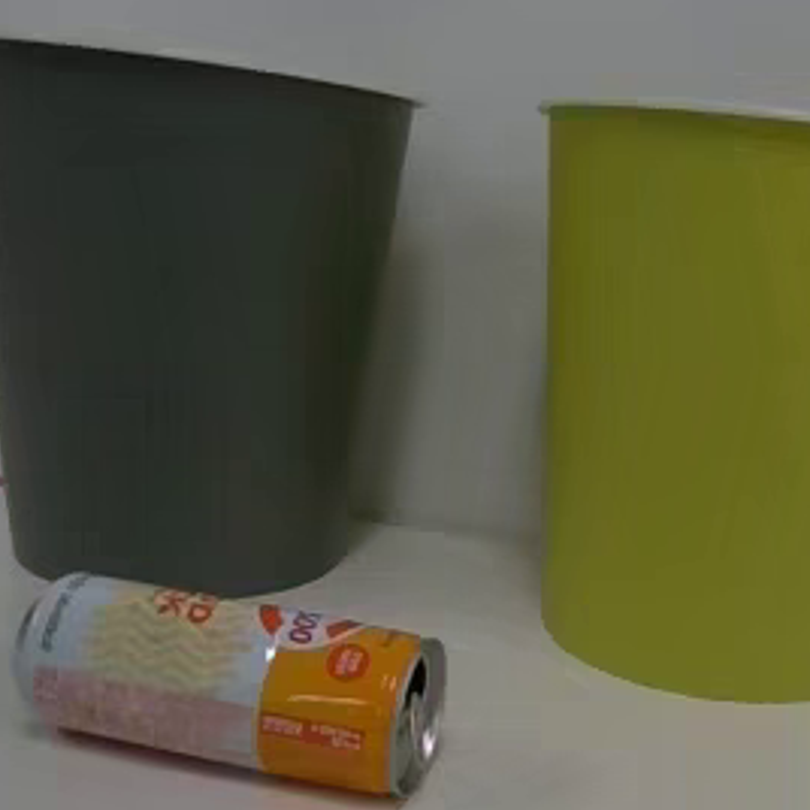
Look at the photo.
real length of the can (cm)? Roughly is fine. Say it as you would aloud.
Fourteen centimetres
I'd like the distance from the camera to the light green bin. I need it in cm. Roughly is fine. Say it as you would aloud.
Forty-five centimetres
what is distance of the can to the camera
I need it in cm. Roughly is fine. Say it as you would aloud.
Thirty-seven centimetres
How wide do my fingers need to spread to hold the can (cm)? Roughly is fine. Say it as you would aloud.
Five centimetres
